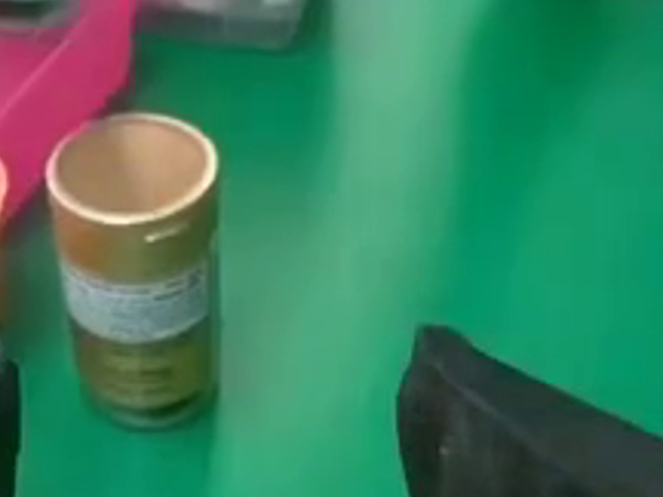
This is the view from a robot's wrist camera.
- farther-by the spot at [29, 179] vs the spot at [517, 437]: 39.8 cm
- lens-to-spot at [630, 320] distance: 48.1 cm
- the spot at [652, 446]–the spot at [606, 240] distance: 44.9 cm
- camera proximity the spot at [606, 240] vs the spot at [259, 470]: the spot at [259, 470]
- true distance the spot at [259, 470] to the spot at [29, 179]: 19.3 cm
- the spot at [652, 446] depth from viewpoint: 8.3 cm
